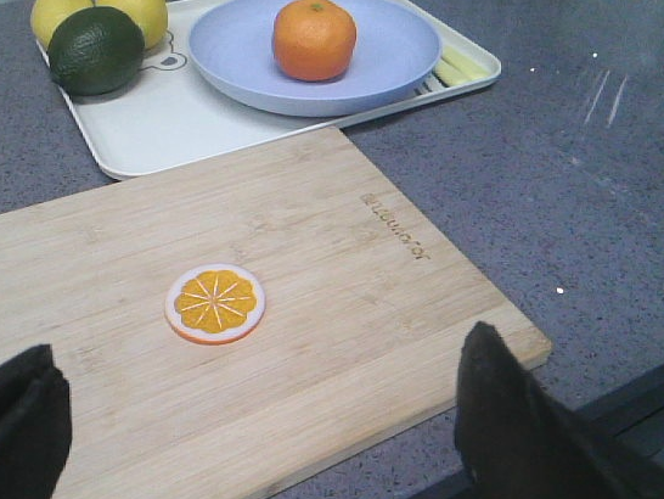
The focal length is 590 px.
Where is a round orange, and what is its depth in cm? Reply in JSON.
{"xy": [314, 39], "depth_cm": 48.8}
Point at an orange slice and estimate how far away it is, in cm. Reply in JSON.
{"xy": [213, 307], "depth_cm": 33.9}
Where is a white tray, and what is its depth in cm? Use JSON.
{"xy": [170, 119], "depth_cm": 49.8}
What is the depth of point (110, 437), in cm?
28.6
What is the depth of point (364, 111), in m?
0.488
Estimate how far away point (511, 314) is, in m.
0.341
